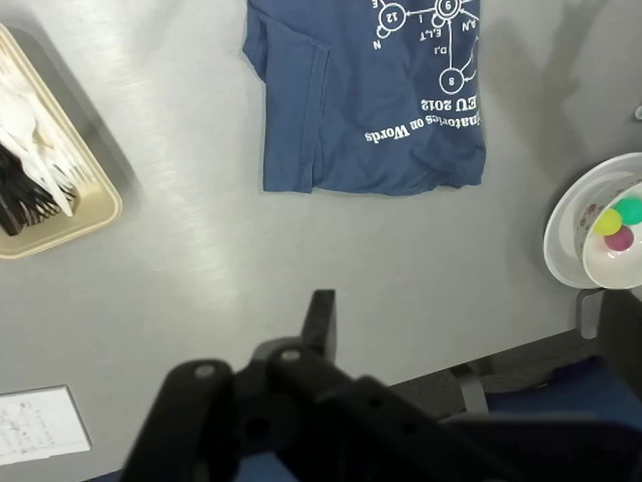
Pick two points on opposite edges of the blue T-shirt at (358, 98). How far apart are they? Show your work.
Actual size ~ 23.8 cm
Opposite edges: (265, 98), (478, 98)
Size in the image = 478 - 265 = 213 px
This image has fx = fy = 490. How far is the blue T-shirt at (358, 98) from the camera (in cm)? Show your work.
Distance from the camera = focal length * actual size / size in the image = 490 * 23.8 / 213 = 54.8 cm
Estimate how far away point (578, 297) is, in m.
0.81
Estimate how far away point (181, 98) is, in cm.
53.5
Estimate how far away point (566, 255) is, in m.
0.73
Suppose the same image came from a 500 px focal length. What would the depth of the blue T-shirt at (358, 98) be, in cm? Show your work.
Distance from the camera = focal length * actual size / size in the image = 500 * 23.8 / 213 = 55.9 cm
